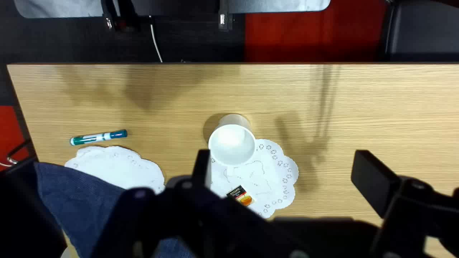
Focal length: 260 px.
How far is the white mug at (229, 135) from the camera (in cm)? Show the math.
Actual span ≈ 10.6 cm
Endpoints: (222, 117), (240, 164)
Span in the image = √((240 − 222)² + (164 − 117)²) = 50 px
Depth = focal length × actual span ÷ span in the image = 260 × 10.6 ÷ 50 = 55.1 cm
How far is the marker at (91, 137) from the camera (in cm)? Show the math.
Actual span ≈ 13.5 cm
Endpoints: (70, 141), (127, 132)
Span in the image = √((127 − 70)² + (141 − 132)²) = 58 px
Depth = focal length × actual span ÷ span in the image = 260 × 13.5 ÷ 58 = 60.5 cm
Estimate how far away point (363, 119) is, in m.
0.598
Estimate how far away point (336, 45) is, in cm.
126.5
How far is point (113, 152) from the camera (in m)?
0.620
